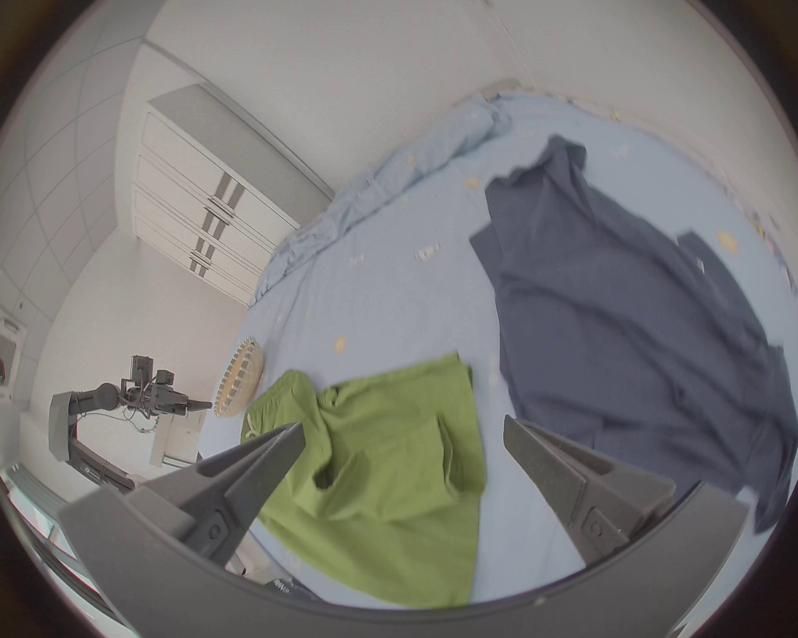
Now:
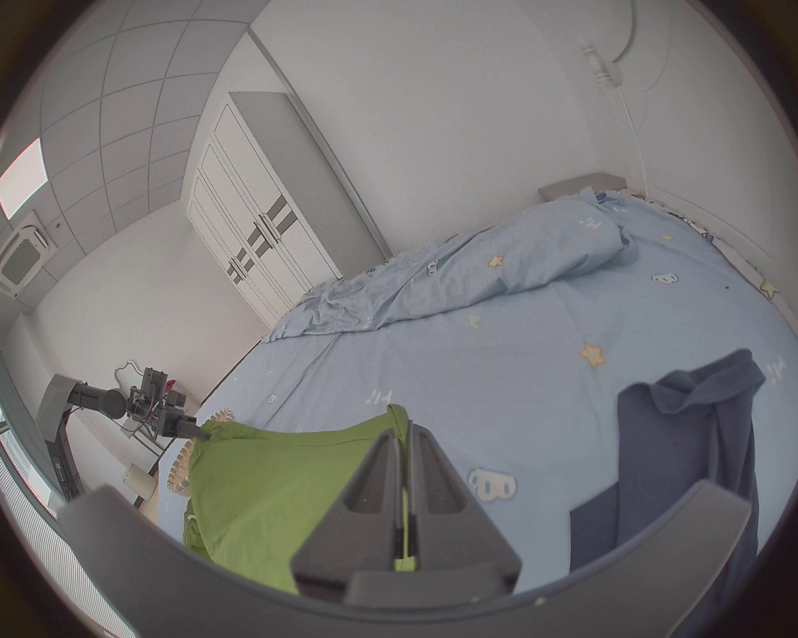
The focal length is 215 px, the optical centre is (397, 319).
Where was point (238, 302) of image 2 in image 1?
[208, 295]
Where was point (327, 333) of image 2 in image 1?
[305, 261]
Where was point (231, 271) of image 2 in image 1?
[194, 265]
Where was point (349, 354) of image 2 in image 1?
[328, 258]
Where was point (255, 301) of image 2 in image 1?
[226, 285]
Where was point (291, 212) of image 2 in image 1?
[237, 184]
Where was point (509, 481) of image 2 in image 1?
[435, 246]
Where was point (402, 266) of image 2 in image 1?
[348, 190]
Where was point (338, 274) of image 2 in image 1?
[296, 225]
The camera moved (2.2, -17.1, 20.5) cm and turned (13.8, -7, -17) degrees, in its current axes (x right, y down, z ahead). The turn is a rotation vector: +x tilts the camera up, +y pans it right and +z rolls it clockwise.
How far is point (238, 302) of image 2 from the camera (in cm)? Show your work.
Match in image 1: (208, 295)
Lens distortion: too large to triangulate
Depth by eye ≈ 215.4 cm
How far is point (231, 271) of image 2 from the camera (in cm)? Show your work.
Match in image 1: (194, 265)
Lens distortion: too large to triangulate
Depth by eye ≈ 185.9 cm
